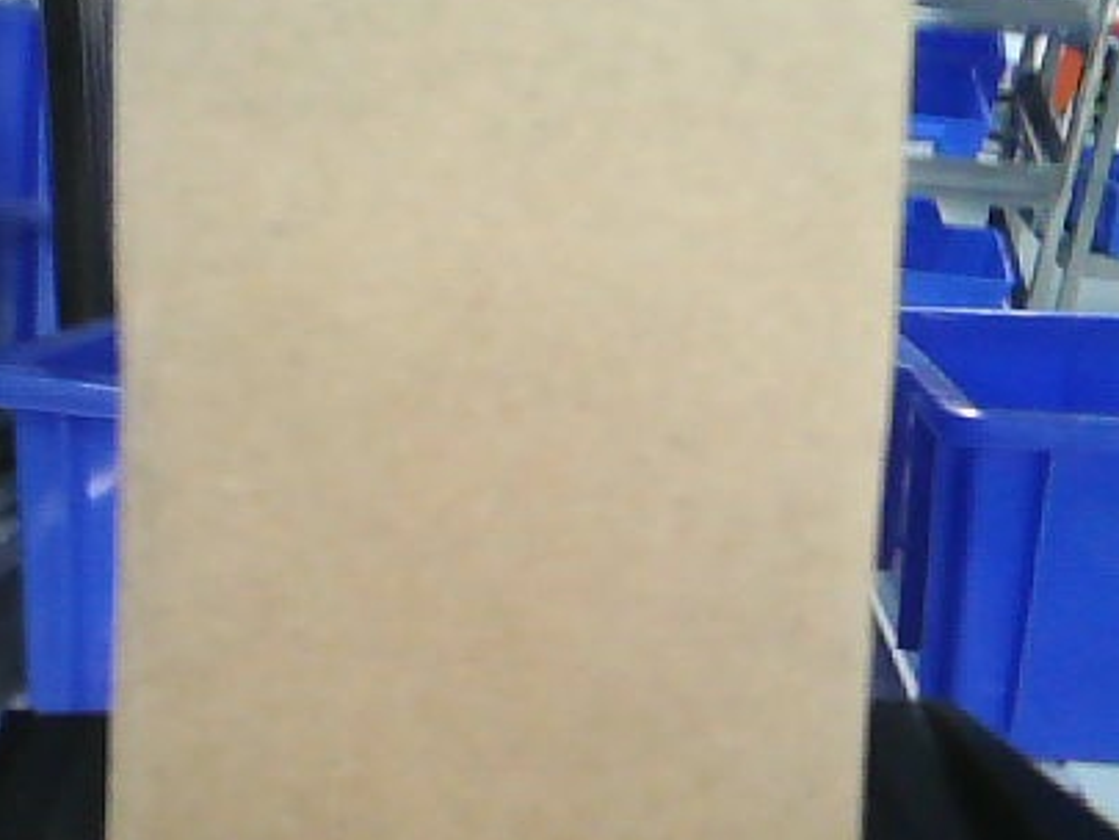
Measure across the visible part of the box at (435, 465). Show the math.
Actual span: about 4.7 cm
Edges: (121, 462), (878, 470)
Span in pixels = sqrt((878 - 121)^2 + (470 - 462)^2) = 757 px
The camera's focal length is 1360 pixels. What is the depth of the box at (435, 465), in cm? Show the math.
Distance from the camera = focal length * actual span / span in pixels = 1360 * 4.7 / 757 = 8.4 cm
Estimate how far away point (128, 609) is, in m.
0.088
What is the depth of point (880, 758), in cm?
10.0
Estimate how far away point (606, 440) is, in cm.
8.2
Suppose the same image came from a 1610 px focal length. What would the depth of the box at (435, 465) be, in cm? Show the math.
Distance from the camera = focal length * actual span / span in pixels = 1610 * 4.7 / 757 = 10.0 cm
